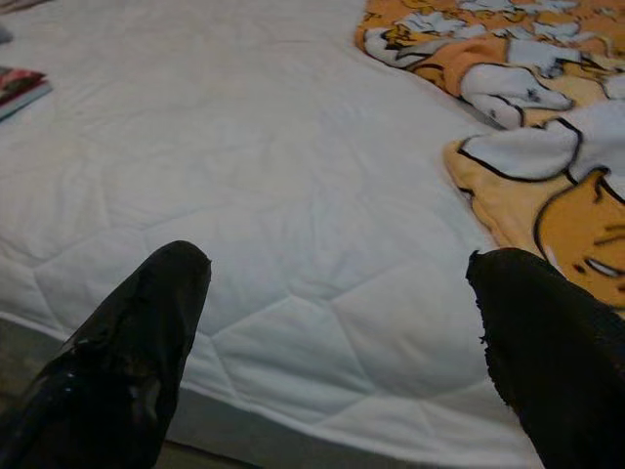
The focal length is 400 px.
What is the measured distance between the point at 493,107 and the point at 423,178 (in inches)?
6.70

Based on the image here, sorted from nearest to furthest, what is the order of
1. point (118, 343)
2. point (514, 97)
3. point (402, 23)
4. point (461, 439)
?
1. point (118, 343)
2. point (461, 439)
3. point (514, 97)
4. point (402, 23)

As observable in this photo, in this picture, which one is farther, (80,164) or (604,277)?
(80,164)

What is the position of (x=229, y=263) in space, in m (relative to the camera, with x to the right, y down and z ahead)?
(-0.074, 0.027, 0.350)

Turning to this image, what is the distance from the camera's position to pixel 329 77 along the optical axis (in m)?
0.621

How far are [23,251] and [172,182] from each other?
0.147 m

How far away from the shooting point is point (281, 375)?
0.326 meters

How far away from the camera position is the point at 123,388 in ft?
0.197

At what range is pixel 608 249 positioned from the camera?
333 millimetres

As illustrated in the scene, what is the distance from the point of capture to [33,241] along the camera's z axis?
367 mm

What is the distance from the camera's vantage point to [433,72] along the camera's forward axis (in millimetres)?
604

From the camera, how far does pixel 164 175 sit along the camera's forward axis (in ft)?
1.382

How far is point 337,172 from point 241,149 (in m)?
0.118

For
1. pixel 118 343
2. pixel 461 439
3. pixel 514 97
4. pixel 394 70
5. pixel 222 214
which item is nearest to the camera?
pixel 118 343

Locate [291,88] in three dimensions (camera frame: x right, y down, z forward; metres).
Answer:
(-0.032, -0.215, 0.589)

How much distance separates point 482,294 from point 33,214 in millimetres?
423

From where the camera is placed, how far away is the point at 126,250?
35.8cm

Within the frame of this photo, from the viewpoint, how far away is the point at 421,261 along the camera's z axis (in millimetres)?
345

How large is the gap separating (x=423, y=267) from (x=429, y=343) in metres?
0.065

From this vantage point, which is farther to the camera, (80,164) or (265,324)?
(80,164)

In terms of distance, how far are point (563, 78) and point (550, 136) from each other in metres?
0.193

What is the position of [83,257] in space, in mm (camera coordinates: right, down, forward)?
(-207, 22, 357)

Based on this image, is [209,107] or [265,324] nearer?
[265,324]
